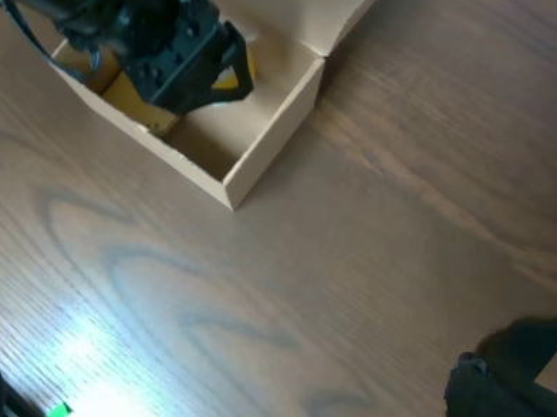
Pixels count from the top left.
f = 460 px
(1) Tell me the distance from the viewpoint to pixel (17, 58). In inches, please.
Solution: Approximately 18.9 inches.
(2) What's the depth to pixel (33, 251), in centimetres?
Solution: Approximately 43.8 centimetres.
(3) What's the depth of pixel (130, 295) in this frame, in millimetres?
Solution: I'd estimate 433 millimetres.
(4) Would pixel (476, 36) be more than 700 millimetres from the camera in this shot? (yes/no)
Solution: no
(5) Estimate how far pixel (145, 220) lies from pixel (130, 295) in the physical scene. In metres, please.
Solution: 0.076 metres
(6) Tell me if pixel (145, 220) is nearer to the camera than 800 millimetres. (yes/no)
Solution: yes
